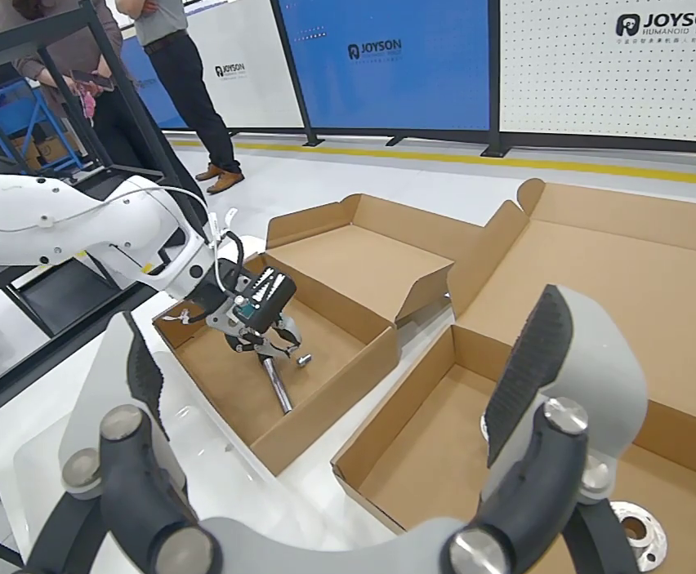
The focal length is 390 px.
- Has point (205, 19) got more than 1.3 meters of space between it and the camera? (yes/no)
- yes
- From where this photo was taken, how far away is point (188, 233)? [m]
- around 0.441 meters
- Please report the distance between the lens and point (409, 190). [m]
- around 1.931 meters
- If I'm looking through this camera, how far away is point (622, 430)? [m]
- around 0.079 meters
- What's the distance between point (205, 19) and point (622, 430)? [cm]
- around 357.5 centimeters
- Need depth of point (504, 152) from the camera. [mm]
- around 2064 millimeters
